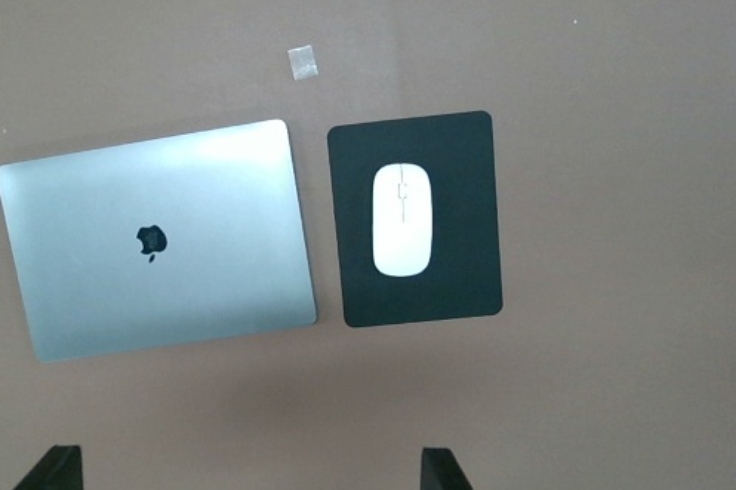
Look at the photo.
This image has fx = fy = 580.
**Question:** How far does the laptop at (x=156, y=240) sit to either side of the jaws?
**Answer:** Close to 4.9 inches left.

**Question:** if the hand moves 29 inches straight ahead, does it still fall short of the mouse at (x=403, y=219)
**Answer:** No

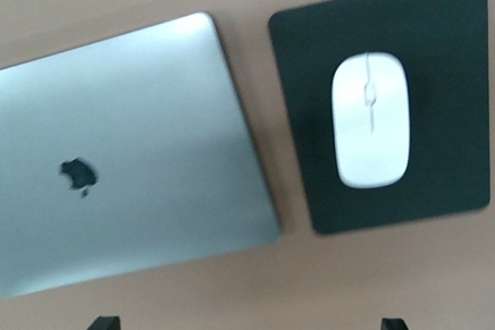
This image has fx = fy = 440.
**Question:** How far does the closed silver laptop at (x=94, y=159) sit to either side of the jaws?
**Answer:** Close to 5.8 inches left.

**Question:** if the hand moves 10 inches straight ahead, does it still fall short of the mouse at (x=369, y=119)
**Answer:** No

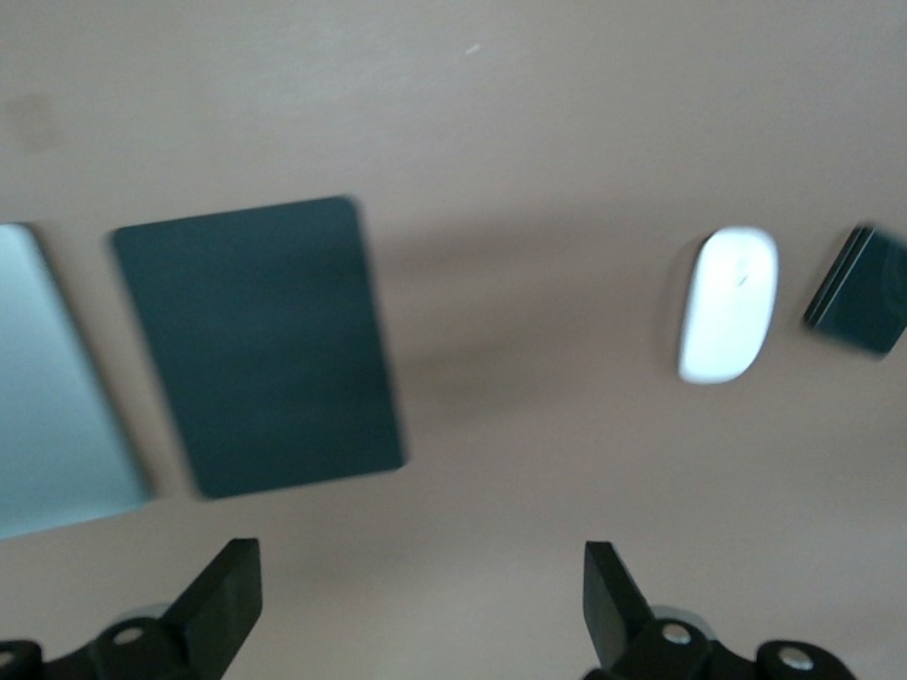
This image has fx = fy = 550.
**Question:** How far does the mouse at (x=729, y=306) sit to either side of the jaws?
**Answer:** Close to 8.1 inches right.

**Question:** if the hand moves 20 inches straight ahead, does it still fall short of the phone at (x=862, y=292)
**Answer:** No

